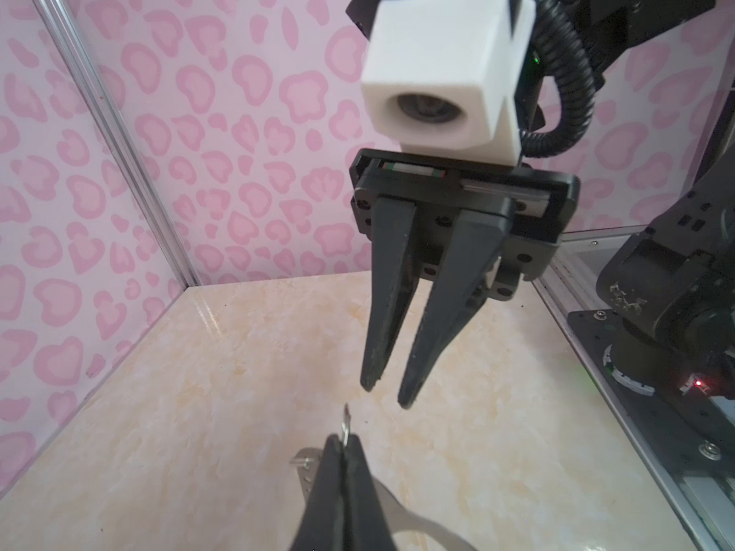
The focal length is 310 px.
the spot at (x=559, y=219)/the spot at (x=101, y=140) farther from lens	the spot at (x=101, y=140)
the spot at (x=376, y=38)/the spot at (x=20, y=376) farther from lens	the spot at (x=20, y=376)
the spot at (x=342, y=324) camera distance	51.1 cm
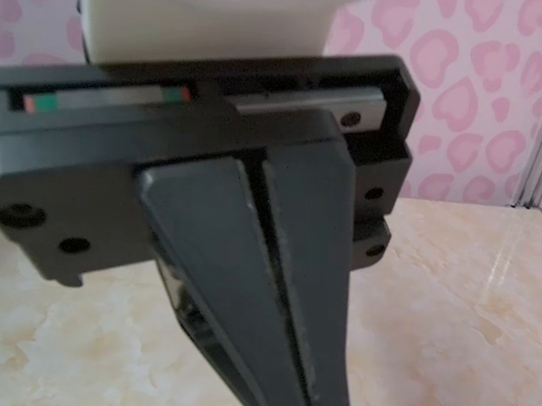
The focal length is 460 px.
the spot at (x=467, y=213)/the spot at (x=325, y=262) farther from lens	the spot at (x=467, y=213)
the spot at (x=488, y=309)/the spot at (x=402, y=134) farther from lens	the spot at (x=488, y=309)
the spot at (x=242, y=183) camera distance	10.5 cm
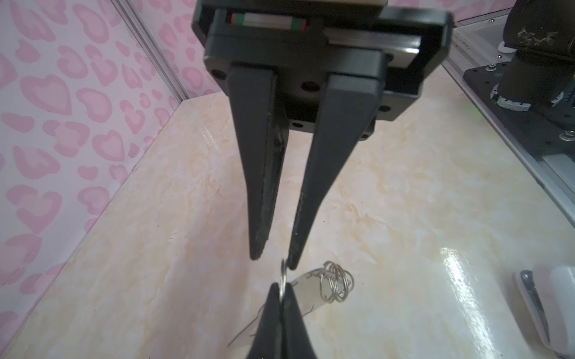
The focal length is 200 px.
the spot at (x=157, y=256)/the spot at (x=301, y=233) farther from lens	the spot at (x=157, y=256)
the spot at (x=338, y=293)/the spot at (x=255, y=30) farther from lens	the spot at (x=338, y=293)
the spot at (x=145, y=329) camera distance	25.3 cm
